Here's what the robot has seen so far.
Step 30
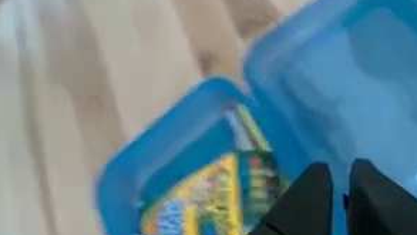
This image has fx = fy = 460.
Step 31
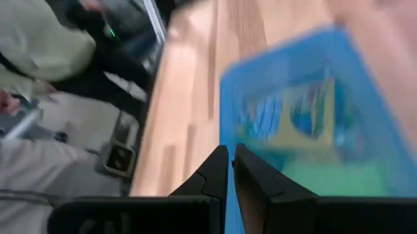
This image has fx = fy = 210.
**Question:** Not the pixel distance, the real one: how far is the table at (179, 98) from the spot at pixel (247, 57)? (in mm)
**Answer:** about 130 mm

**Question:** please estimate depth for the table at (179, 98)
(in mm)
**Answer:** about 362 mm

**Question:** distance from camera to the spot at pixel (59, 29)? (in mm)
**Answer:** about 660 mm

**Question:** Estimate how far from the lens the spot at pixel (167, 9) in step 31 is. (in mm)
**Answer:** about 542 mm

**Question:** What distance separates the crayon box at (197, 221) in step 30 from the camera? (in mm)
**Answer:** about 289 mm

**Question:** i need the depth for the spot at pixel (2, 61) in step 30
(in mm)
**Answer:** about 545 mm

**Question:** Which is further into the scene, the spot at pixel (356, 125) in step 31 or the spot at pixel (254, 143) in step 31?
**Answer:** the spot at pixel (254, 143) in step 31

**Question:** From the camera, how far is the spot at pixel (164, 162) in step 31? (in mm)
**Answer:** about 303 mm

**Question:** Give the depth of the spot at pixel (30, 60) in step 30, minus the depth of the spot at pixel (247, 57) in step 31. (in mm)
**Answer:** 198 mm

